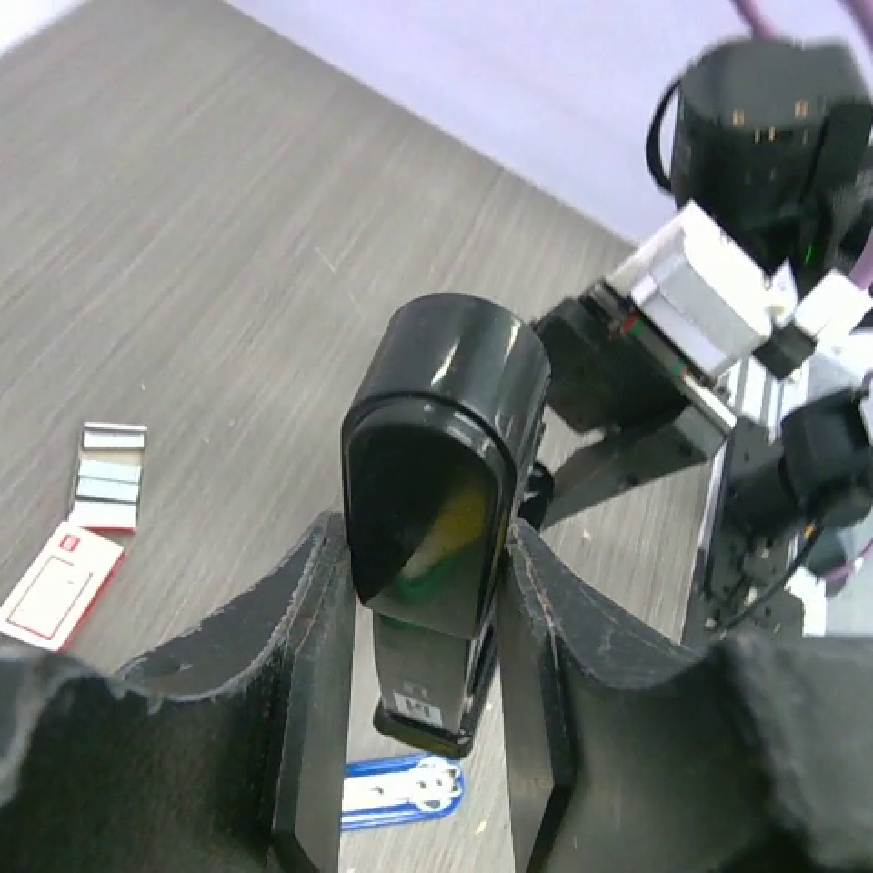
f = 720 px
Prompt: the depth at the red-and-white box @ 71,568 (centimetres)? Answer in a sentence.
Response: Measured from the camera, the red-and-white box @ 71,568 is 41 cm away.

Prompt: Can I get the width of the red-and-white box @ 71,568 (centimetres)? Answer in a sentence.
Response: Width-wise, the red-and-white box @ 71,568 comes in at 4 cm.

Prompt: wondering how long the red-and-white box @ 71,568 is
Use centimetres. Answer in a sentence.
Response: In real life, the red-and-white box @ 71,568 is about 7 cm long.

